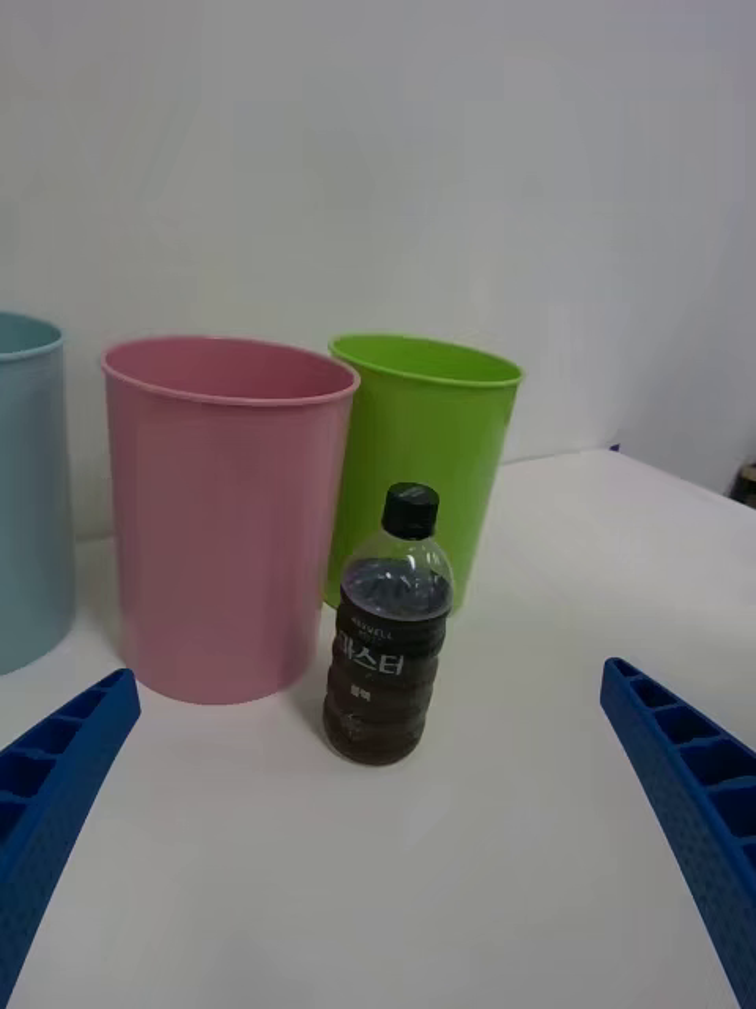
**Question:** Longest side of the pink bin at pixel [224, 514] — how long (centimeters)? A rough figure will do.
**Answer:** 27 cm.

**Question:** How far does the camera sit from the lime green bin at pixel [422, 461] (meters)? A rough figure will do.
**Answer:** 0.47 m.

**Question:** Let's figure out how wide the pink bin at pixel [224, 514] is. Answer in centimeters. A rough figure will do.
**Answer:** 14 cm.

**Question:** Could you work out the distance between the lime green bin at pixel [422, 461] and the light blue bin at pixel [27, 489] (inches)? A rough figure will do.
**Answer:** 11 in.

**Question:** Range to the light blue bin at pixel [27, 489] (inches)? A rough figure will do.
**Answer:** 15 in.

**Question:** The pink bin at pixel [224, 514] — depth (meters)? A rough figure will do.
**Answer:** 0.36 m.

